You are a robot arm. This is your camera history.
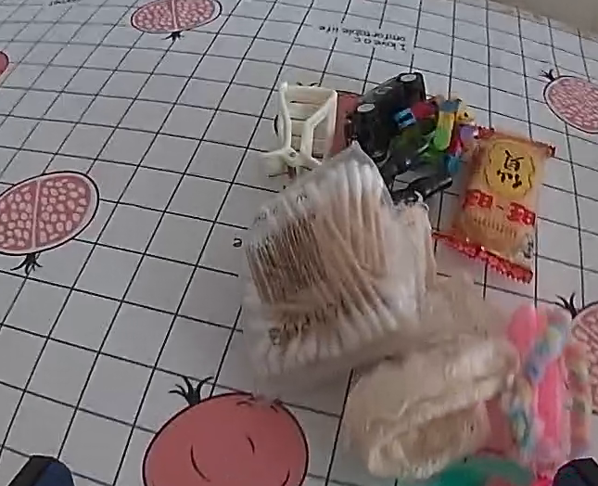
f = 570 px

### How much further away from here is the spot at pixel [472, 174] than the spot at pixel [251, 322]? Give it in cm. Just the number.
5.0

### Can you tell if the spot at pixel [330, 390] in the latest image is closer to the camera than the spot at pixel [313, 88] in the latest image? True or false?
True

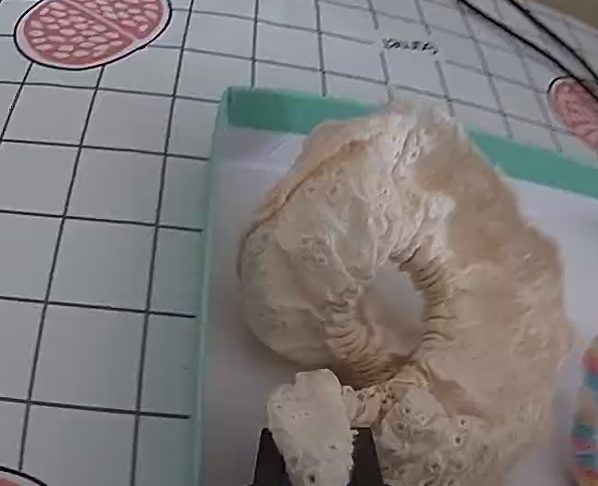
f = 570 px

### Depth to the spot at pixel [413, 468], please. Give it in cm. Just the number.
12.1

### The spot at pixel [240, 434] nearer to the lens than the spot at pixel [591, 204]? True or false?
True

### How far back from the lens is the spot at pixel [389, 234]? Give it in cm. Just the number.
12.9

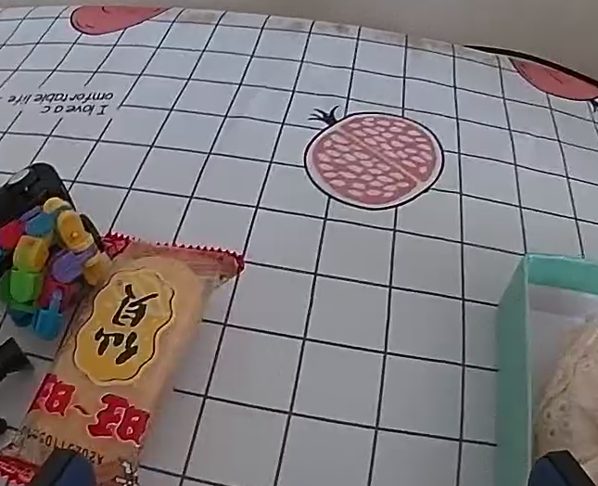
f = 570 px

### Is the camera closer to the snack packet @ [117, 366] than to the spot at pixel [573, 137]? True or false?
True

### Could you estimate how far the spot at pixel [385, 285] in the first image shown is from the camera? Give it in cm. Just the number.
21.2

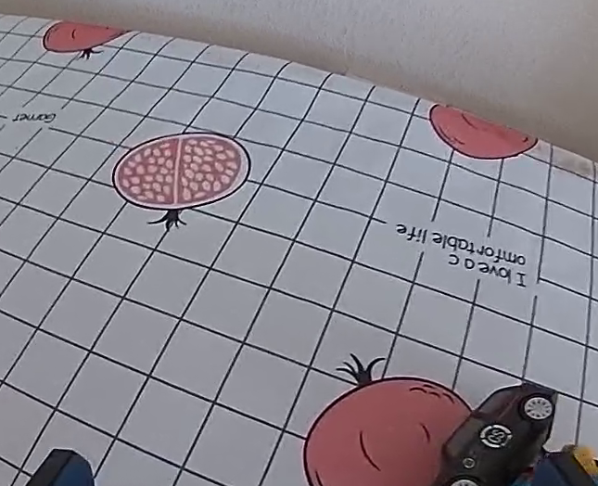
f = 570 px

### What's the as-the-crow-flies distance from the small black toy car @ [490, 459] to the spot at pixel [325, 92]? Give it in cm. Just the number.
24.2

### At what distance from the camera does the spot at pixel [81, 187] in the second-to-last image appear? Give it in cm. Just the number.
24.9

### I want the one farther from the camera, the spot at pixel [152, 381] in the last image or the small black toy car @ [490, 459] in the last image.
spot at pixel [152, 381] in the last image

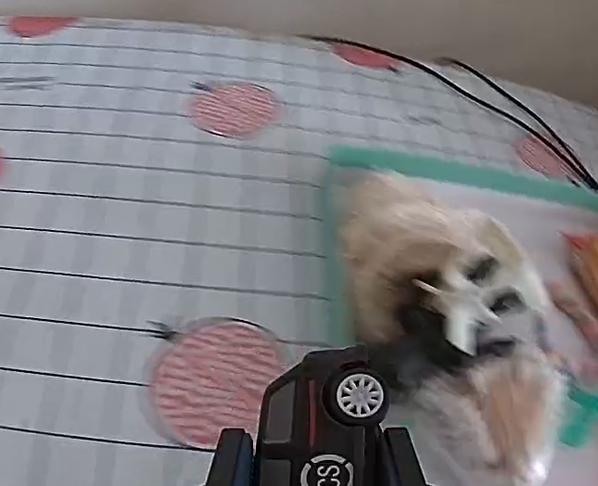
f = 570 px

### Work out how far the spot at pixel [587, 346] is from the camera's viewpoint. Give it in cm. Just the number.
30.9

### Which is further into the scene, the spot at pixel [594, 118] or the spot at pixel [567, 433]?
spot at pixel [594, 118]

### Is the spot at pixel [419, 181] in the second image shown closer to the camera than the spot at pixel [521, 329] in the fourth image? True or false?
True

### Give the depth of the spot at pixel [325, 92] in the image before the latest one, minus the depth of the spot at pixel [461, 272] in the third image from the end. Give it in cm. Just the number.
11.8

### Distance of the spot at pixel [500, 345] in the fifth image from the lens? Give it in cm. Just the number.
26.4

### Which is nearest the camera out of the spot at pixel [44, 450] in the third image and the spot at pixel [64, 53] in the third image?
spot at pixel [44, 450] in the third image

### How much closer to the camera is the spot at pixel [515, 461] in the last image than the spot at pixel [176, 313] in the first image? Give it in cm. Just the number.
4.4

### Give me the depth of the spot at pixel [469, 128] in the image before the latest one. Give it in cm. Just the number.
32.9

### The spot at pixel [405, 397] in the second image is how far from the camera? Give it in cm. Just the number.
12.3

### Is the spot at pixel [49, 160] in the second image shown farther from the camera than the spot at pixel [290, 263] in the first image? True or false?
False

